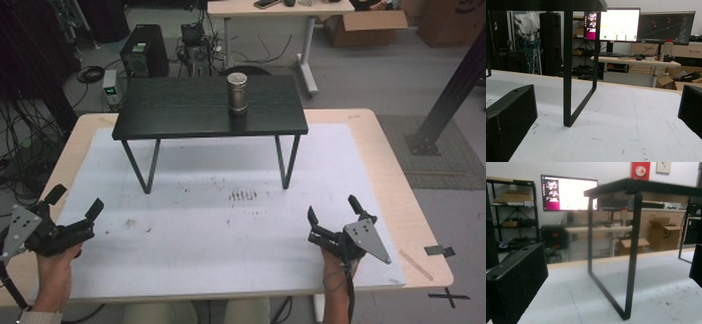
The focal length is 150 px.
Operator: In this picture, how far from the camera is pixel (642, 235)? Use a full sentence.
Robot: From where the picture was taken, pixel (642, 235) is about 2.92 m away.
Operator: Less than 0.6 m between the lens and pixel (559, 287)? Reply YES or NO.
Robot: YES
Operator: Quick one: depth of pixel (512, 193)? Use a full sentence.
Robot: The distance between the camera and pixel (512, 193) comes out to 2.65 m.
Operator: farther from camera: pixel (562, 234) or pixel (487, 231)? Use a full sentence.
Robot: Depth comparison of pixel (562, 234) and pixel (487, 231): the farther is pixel (562, 234).
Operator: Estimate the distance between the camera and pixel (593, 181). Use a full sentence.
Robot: Pixel (593, 181) lies at roughly 1.67 m from the camera.
